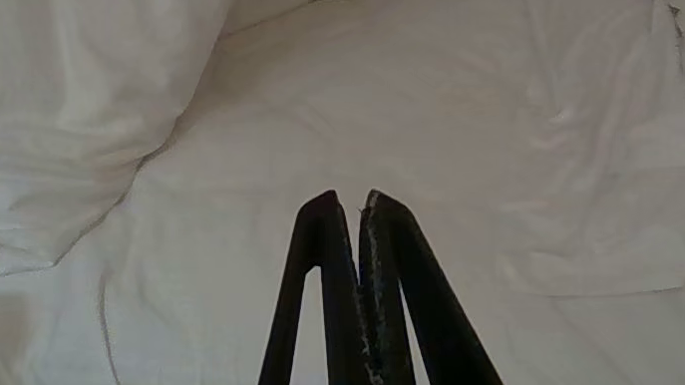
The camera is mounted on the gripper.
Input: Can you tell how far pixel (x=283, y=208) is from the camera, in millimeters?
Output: It's about 495 mm away.
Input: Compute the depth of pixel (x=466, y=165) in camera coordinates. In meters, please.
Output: Roughly 0.54 m.
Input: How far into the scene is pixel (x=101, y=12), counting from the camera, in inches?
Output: I'd say 20 in.
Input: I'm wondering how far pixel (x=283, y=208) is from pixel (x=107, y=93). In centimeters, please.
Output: I'd say 17 cm.
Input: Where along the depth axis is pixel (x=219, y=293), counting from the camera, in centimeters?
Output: Maybe 44 cm.
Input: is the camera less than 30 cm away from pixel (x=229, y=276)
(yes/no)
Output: no
